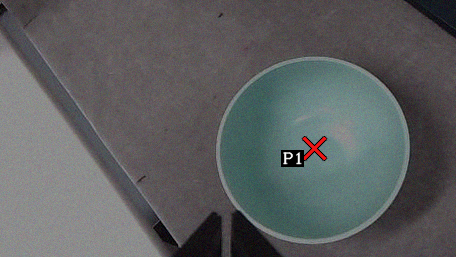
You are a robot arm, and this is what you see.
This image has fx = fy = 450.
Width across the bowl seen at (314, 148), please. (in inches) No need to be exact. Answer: 5
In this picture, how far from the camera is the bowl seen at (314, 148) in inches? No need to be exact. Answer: 13
